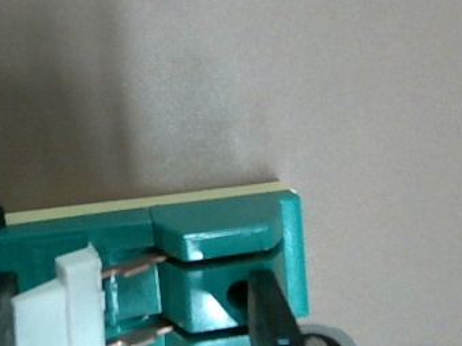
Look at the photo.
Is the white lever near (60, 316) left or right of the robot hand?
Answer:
left
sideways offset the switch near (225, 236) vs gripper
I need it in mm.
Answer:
28 millimetres to the right
